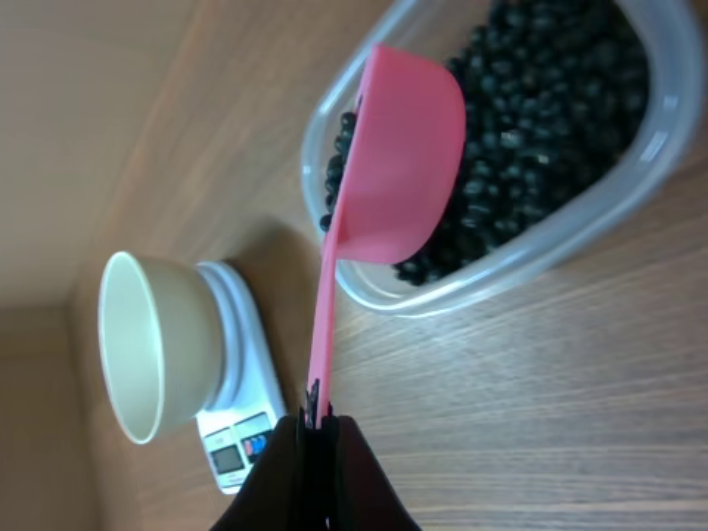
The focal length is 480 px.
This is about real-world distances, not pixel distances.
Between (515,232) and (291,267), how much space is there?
22.1 centimetres

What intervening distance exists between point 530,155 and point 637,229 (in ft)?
0.179

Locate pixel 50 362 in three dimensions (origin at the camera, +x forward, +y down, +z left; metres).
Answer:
(1.009, 0.215, 0.673)

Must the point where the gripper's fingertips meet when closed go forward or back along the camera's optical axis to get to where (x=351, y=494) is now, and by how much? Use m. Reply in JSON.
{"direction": "back", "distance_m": 0.032}

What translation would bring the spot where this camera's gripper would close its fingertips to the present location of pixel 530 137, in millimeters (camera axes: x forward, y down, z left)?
(109, -88, -80)

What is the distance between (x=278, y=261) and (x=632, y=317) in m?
0.267

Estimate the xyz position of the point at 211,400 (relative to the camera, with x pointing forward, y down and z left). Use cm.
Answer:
(40.8, 11.8, 12.4)

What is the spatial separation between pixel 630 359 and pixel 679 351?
0.018 m

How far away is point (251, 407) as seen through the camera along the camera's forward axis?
40.7 cm

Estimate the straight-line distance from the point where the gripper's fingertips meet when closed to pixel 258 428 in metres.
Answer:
0.334

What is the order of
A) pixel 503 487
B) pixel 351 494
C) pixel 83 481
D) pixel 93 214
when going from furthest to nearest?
pixel 83 481 → pixel 93 214 → pixel 503 487 → pixel 351 494

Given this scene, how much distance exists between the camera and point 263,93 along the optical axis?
0.401 m

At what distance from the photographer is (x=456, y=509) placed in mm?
284

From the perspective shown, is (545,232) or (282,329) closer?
(545,232)

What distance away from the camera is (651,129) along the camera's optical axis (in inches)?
5.41

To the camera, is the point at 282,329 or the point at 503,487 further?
the point at 282,329

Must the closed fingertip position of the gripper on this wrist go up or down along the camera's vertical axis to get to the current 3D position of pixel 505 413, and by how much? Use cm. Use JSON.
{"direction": "down", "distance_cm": 4.3}

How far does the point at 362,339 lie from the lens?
1.097 feet

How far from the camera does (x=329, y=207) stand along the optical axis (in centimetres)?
24.1

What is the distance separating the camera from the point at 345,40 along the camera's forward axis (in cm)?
32.4

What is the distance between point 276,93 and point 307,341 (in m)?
0.203

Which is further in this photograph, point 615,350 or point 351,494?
point 615,350

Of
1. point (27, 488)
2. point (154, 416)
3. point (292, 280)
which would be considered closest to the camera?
point (292, 280)

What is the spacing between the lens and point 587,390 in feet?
0.742

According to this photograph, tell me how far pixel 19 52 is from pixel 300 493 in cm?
56.3

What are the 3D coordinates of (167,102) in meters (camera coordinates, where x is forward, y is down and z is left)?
(0.555, -0.195, 0.223)

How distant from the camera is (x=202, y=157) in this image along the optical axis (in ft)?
1.623
